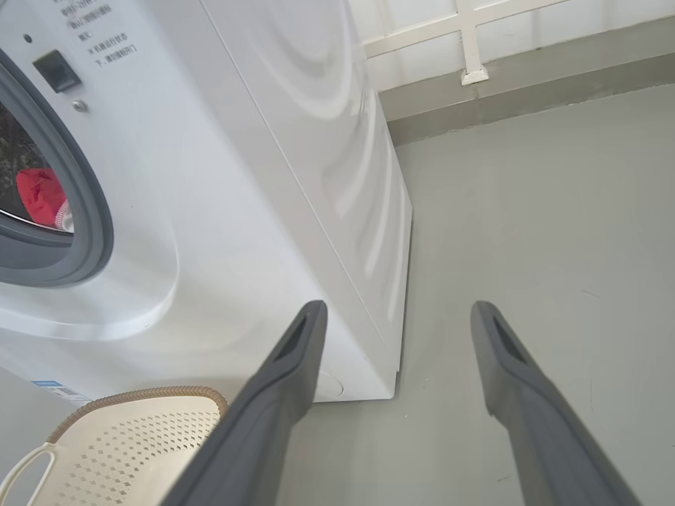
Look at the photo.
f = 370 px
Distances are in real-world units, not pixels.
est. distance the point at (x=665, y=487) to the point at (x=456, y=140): 76.7cm
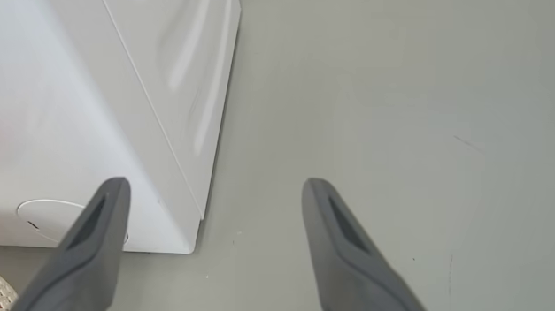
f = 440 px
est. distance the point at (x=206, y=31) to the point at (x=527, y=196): 34.9cm
